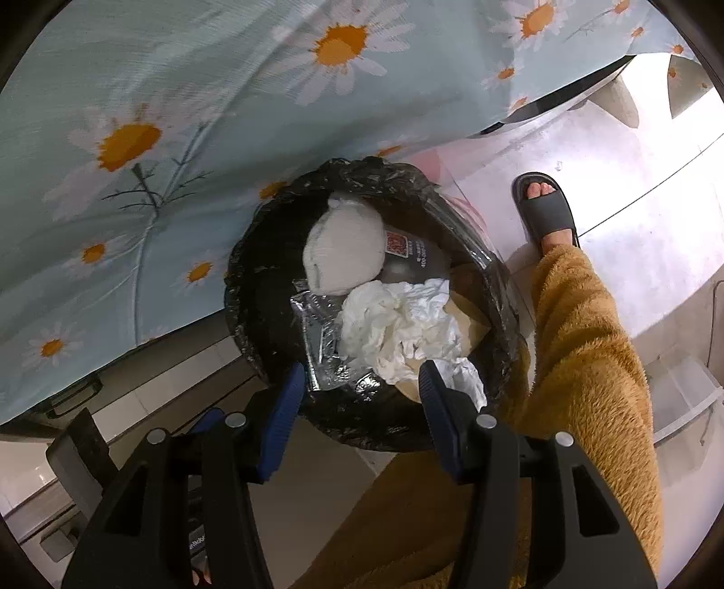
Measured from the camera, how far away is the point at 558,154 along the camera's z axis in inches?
17.97

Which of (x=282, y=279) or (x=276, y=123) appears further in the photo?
(x=282, y=279)

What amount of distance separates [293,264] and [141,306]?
0.494 ft

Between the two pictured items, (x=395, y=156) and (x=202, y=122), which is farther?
(x=395, y=156)

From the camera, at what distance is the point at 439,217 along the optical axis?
0.466 ft

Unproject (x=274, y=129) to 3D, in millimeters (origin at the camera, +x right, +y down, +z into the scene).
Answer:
(-42, -85, 115)

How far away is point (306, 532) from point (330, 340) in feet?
2.774

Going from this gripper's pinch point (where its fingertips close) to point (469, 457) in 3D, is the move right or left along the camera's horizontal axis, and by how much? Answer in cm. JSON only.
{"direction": "right", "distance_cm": 3.0}

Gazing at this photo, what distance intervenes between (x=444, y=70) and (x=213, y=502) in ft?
0.667

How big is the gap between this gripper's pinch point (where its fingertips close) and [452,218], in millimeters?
98

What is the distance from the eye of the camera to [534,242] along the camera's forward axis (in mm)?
559

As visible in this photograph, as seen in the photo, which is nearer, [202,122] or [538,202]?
[202,122]

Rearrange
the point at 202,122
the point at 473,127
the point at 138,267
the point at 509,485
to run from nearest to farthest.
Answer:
the point at 509,485
the point at 202,122
the point at 138,267
the point at 473,127

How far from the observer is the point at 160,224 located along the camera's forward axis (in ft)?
0.447

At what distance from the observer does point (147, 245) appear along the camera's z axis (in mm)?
143

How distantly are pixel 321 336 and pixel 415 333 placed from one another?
0.083 metres

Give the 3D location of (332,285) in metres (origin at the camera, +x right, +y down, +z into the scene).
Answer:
(-0.019, -0.011, 0.203)

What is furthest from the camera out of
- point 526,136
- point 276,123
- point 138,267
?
point 526,136

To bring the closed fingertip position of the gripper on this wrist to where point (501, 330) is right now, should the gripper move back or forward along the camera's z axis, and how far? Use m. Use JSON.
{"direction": "forward", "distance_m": 0.024}

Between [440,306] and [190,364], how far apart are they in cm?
77.0

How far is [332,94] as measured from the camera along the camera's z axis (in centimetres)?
10.6

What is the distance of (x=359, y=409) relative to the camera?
0.827ft

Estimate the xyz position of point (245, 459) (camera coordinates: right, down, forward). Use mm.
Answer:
(-31, 44, 64)

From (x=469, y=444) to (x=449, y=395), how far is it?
2.3 cm

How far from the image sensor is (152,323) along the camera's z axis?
228 millimetres

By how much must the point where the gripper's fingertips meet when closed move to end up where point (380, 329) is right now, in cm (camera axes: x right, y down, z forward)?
(1.4, -1.6, 6.3)

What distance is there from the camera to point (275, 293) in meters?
0.265
